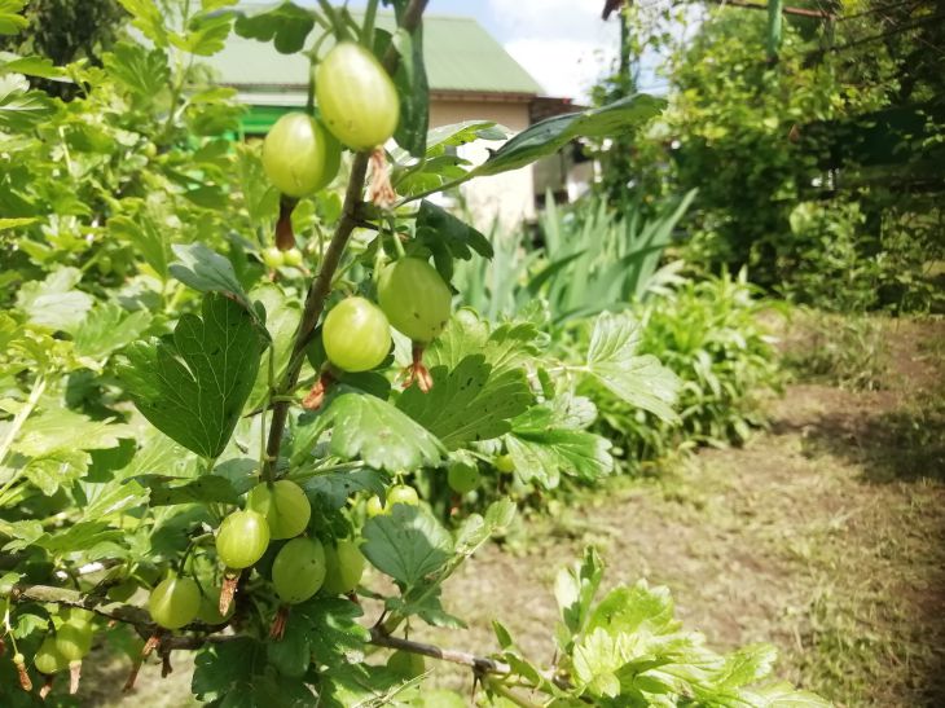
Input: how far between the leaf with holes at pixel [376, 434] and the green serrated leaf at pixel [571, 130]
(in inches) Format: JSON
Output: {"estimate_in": 2.9}
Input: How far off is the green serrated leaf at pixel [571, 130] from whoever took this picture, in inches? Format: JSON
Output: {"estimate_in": 8.2}
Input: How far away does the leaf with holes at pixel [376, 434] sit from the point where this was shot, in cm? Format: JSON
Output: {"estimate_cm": 20.1}
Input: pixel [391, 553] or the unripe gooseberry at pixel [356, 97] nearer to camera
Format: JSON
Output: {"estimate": "unripe gooseberry at pixel [356, 97]"}
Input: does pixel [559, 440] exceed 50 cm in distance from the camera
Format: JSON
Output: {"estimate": false}
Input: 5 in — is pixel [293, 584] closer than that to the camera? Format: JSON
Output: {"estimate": false}
